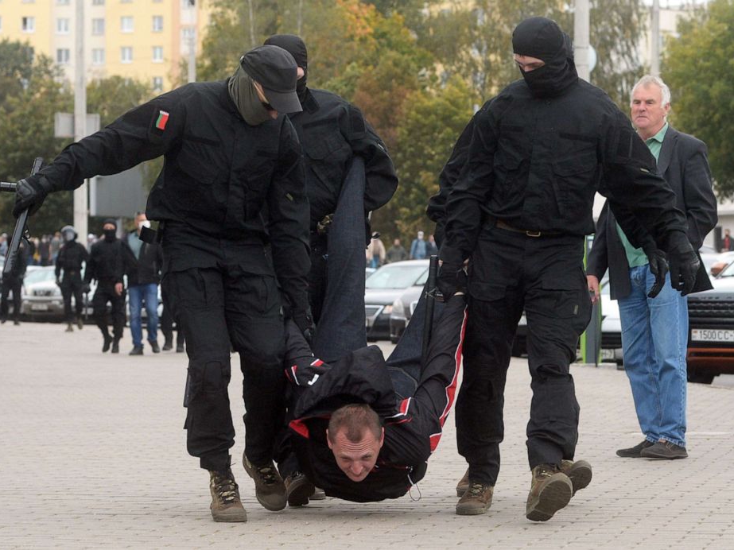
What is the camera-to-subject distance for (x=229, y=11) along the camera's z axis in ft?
232

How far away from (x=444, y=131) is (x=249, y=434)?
5538cm

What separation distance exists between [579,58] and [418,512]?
1392cm

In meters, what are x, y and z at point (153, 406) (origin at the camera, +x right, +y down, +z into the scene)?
(-1.77, 1.09, 13.45)

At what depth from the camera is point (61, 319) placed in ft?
124

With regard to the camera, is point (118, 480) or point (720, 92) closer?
point (118, 480)

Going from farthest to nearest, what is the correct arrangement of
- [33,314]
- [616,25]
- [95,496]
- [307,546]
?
1. [616,25]
2. [33,314]
3. [95,496]
4. [307,546]

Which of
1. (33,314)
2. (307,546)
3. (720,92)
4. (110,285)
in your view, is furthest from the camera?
(720,92)

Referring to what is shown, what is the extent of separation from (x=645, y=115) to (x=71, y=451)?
4.00 m

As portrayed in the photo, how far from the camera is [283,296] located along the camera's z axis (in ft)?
23.4

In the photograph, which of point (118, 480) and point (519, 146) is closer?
point (519, 146)

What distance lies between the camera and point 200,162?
22.3 ft

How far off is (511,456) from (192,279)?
10.6ft

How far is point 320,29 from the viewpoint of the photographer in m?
66.9

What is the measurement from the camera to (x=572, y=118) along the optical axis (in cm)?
689

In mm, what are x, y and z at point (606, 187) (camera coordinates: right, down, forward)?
(1067, -388, 7235)

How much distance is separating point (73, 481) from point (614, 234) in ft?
11.2

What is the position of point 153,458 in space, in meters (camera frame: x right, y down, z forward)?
(-1.25, 1.08, 9.49)

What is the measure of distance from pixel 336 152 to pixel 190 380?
1.41 meters

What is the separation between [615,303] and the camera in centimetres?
1805

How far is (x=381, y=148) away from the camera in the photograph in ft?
25.5

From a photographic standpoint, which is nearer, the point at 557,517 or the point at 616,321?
the point at 557,517

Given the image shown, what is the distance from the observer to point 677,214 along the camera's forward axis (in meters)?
7.22
